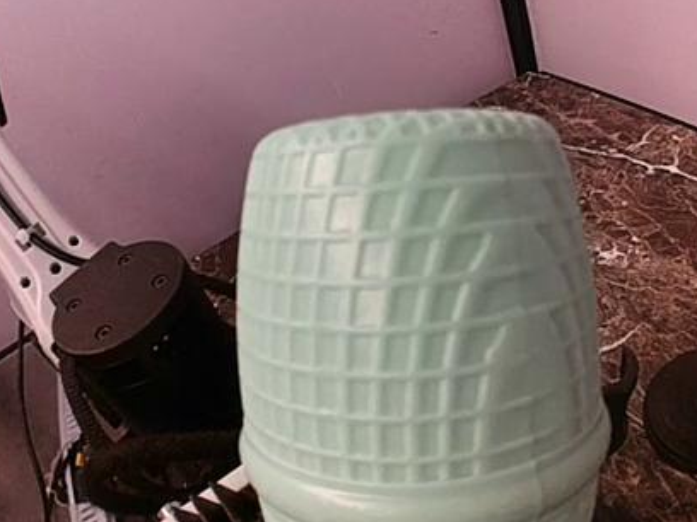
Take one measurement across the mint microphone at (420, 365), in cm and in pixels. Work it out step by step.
Real size ~ 4.1 cm
Endpoints: (240, 371), (599, 360)
Apparent size = sqrt((599 - 240)**2 + (371 - 360)**2) = 359 px
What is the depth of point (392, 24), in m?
0.83
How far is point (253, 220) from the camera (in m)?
0.06
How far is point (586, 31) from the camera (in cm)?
82.0
